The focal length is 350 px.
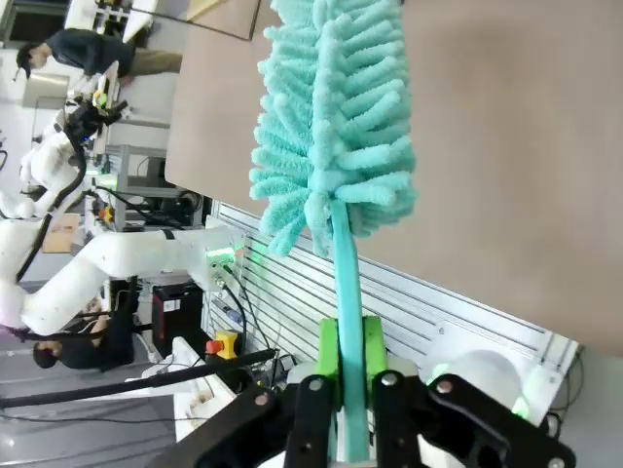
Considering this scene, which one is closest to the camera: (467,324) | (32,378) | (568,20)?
(568,20)

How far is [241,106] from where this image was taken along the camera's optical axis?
0.714 metres

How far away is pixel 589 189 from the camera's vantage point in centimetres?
28.0

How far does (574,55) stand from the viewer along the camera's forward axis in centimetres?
26.7

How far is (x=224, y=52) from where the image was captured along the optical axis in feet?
2.496

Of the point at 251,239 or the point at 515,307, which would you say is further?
the point at 251,239

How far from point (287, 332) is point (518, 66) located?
72.0cm

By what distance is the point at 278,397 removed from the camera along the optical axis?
10.1 centimetres

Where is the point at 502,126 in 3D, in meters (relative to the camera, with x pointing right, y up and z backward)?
(0.227, 0.135, -0.348)

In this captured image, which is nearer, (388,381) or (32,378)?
(388,381)

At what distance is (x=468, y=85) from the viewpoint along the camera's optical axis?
373 millimetres

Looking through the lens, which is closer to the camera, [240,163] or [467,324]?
[467,324]

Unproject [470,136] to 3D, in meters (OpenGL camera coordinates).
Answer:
(0.199, 0.129, -0.380)

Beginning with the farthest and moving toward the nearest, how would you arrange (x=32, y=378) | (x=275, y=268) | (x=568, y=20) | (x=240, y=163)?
(x=32, y=378) > (x=275, y=268) > (x=240, y=163) > (x=568, y=20)

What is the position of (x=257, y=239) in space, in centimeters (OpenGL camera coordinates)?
(-12.3, 1.2, -91.7)

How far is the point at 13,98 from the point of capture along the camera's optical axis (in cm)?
354.5

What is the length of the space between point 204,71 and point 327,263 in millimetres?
592

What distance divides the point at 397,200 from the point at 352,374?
7.3cm

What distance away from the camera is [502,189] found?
357mm

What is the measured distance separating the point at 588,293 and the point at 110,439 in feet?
11.412

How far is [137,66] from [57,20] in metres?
3.225

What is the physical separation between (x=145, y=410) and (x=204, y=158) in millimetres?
3367

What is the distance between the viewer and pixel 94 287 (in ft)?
2.566
